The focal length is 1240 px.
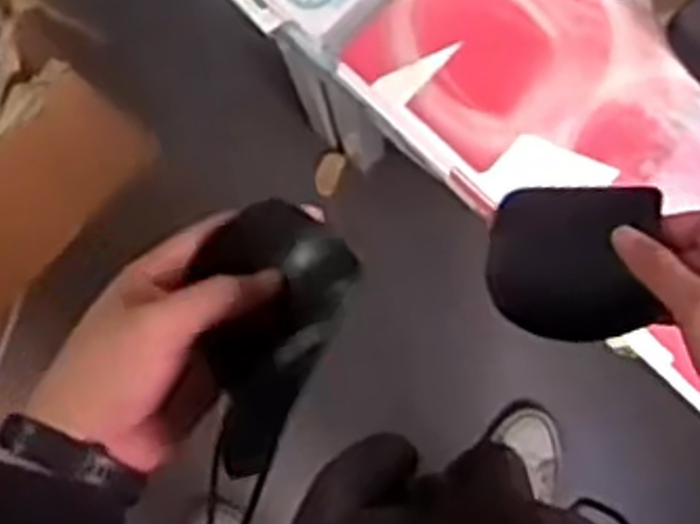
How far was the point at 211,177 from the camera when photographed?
5.672ft

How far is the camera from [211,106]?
1.700 meters

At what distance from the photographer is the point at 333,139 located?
5.430 feet

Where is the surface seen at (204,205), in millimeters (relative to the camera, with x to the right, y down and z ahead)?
(-199, -80, 1745)

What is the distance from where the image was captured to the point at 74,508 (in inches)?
22.48

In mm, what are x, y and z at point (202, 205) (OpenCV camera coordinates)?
(-202, -80, 1746)

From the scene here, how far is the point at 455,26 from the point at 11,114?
0.417 meters

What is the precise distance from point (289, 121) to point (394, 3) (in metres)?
0.775

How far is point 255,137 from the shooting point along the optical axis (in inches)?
66.77

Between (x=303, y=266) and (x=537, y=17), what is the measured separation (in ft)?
1.238

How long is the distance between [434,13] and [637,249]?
34.0 cm

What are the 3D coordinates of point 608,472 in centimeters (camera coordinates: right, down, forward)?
(33.8, 27.5, 160.8)

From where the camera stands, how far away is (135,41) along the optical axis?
1.689 metres

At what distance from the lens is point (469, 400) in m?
1.666

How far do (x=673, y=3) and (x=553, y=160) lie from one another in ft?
0.475

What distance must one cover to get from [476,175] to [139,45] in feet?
3.003

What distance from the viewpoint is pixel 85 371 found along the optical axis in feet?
1.915

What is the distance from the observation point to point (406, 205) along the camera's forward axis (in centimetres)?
164.2
